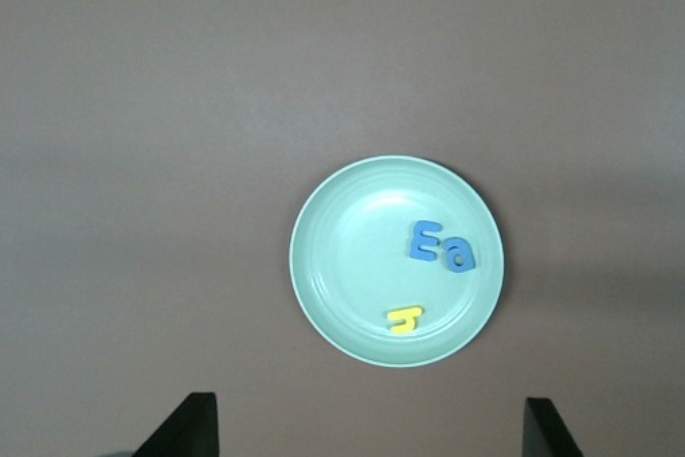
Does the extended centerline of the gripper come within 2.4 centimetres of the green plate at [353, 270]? Nope.
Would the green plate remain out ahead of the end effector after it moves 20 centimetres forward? Yep.
